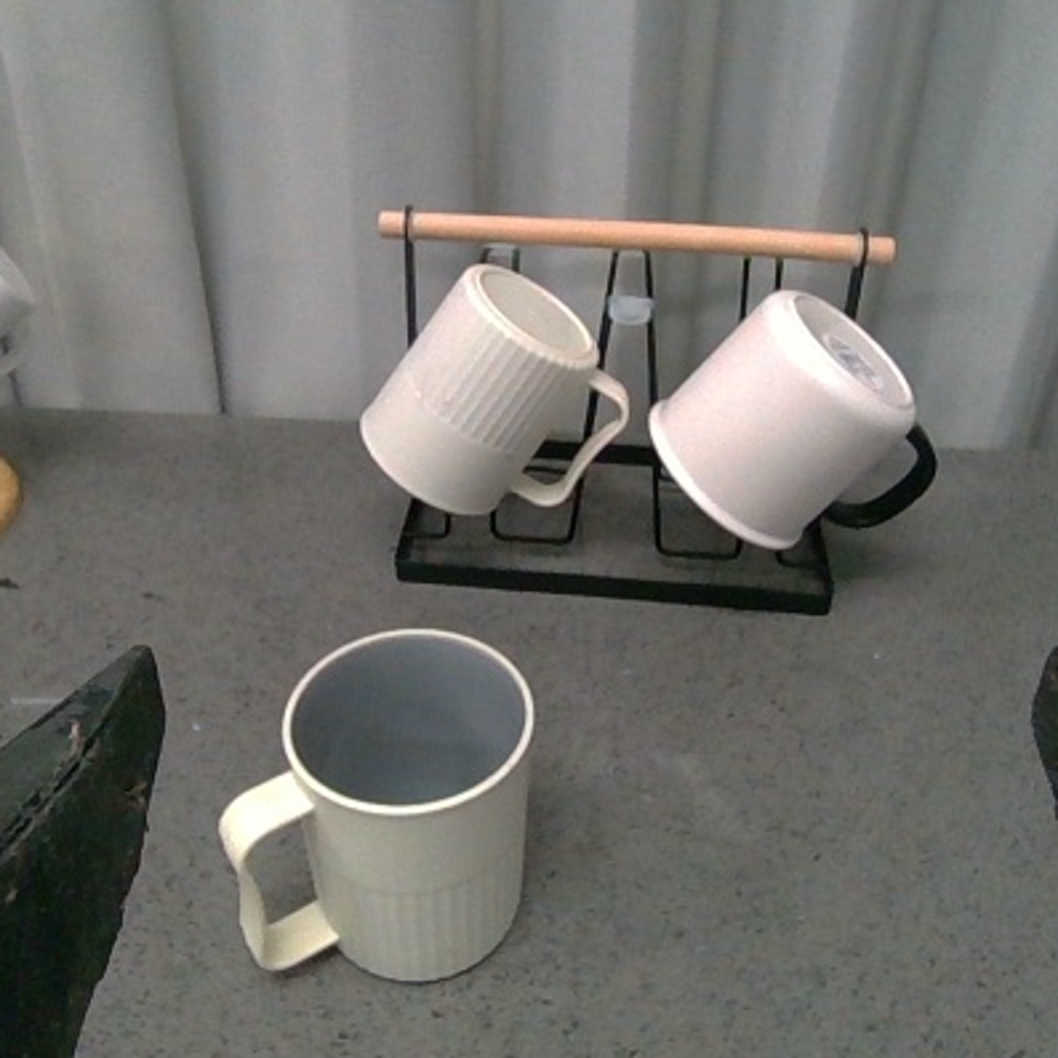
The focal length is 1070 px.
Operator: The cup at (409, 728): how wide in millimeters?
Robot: Approximately 89 millimetres.
